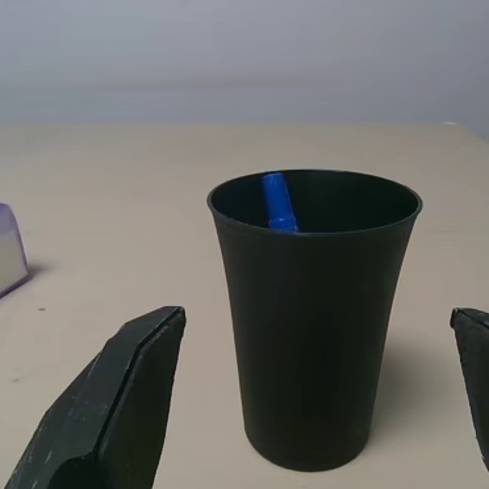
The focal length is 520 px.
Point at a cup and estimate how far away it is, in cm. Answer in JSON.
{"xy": [313, 320], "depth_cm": 18.6}
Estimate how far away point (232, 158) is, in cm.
76.6
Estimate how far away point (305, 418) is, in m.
0.21
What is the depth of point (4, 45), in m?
1.33
